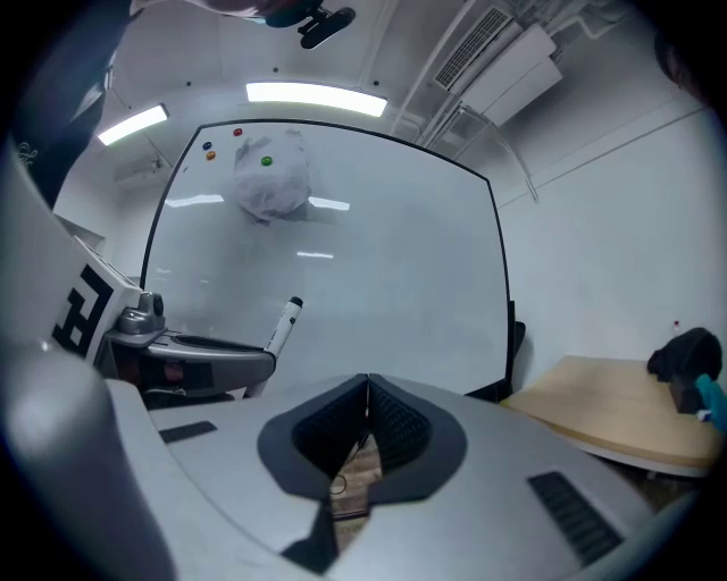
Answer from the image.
Need depth of the crumpled cloth seen at (270, 179) from the camera. Answer: That's 371 millimeters.
What's the depth of the spot at (241, 271) in this frame? Answer: Maybe 339 millimeters.
Please identify which of the spot at (453, 334) and the spot at (276, 351) is nearest the camera. Answer: The spot at (276, 351) is in front.
How far does the camera sit from the spot at (508, 317)? Answer: I'd say 565 millimeters.
